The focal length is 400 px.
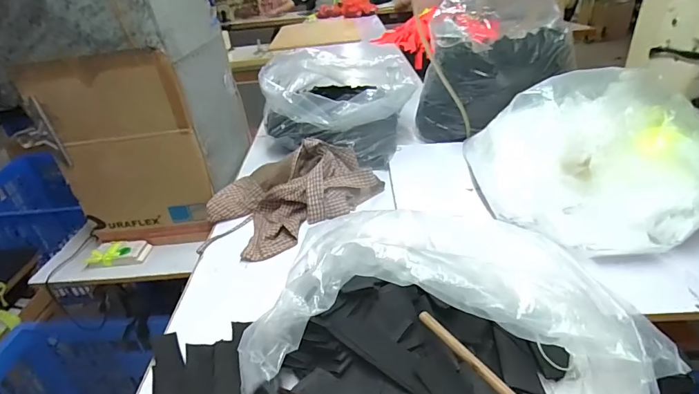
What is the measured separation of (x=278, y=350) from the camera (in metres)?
0.482

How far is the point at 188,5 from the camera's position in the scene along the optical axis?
0.872 meters

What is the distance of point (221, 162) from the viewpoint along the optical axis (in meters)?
0.982

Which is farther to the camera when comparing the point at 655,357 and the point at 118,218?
the point at 118,218

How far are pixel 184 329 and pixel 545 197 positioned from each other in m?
0.632

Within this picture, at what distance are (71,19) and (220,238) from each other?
1.543ft

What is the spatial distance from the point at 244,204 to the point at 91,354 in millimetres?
678

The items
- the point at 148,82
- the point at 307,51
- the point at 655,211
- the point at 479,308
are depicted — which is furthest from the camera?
the point at 307,51

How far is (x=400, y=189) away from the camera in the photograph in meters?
0.893

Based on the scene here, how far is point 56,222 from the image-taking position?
156.1 cm

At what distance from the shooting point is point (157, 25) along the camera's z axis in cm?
72.6

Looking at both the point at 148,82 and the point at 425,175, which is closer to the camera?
the point at 148,82

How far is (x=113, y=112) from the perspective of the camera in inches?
32.57

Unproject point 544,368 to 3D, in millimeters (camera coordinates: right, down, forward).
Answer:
(237, 208, 491)

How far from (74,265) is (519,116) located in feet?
3.189

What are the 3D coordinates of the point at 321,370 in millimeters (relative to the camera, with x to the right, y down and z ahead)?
(-33, 207, 483)

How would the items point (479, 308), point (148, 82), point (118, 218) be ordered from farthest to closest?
1. point (118, 218)
2. point (148, 82)
3. point (479, 308)

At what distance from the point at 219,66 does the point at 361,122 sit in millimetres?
376

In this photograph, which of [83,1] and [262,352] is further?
[83,1]

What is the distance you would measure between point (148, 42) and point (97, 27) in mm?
92

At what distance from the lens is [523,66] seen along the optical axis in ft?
2.957

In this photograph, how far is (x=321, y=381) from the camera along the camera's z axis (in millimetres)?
473

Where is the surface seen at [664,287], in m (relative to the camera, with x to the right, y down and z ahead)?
(0.465, 0.134, 0.597)
